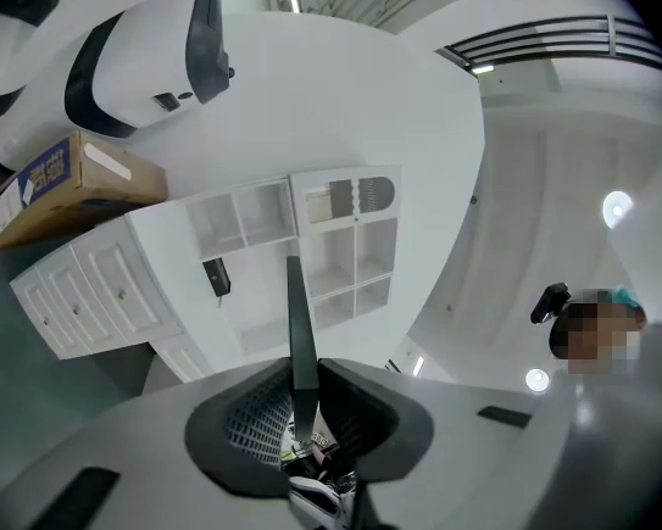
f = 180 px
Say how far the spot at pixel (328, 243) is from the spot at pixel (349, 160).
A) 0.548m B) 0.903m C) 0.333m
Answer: A)
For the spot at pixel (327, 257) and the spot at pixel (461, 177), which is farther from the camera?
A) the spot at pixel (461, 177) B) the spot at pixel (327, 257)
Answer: A)
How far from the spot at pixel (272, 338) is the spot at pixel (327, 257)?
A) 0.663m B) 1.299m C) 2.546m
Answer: A)
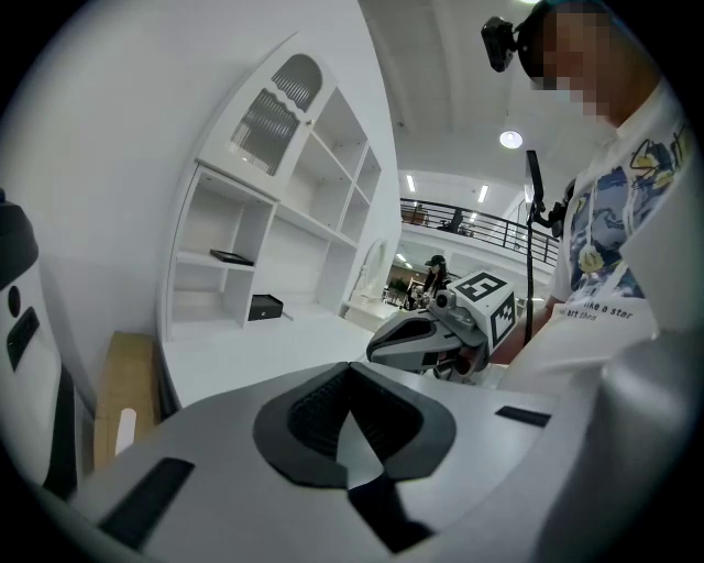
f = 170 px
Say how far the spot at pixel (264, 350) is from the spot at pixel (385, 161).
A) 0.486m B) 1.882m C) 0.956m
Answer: B)
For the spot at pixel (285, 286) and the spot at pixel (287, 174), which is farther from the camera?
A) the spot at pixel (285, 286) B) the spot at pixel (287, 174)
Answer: A)
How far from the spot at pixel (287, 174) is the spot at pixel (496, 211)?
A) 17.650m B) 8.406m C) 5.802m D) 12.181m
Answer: C)
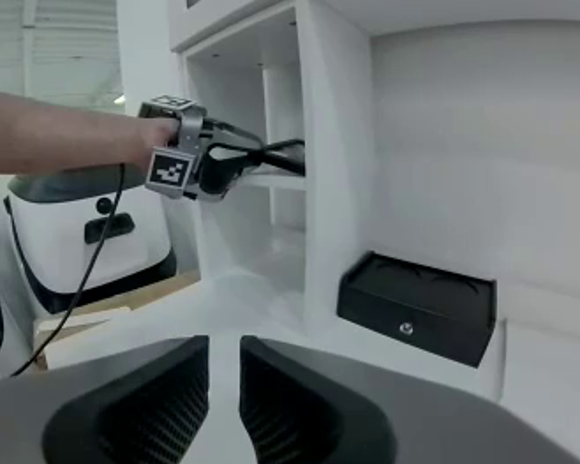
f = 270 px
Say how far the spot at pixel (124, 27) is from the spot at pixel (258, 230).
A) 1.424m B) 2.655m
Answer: A)
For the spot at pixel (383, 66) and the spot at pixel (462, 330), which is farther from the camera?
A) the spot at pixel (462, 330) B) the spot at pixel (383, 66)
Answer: B)
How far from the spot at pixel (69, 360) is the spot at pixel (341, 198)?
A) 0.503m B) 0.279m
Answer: A)
